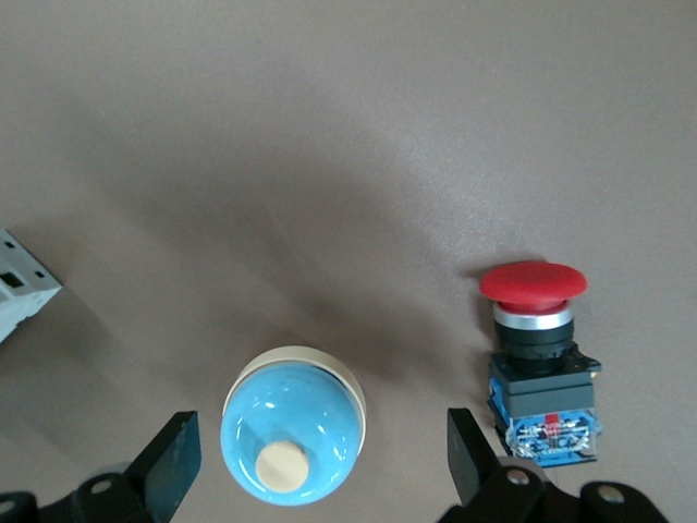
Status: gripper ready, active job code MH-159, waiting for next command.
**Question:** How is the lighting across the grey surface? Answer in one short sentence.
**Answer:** The surface is unevenly lit, with soft dark shadows across it.

**Question:** Where along the depth axis is the red push button near [539, 360], counting from the camera? Reply in plain English.
**Answer:** I'd estimate 15.8 cm.

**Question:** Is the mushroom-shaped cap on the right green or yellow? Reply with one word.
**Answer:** Red

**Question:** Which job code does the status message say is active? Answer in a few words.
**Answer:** Job code MH-159

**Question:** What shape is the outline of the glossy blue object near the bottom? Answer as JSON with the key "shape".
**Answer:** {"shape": "round"}

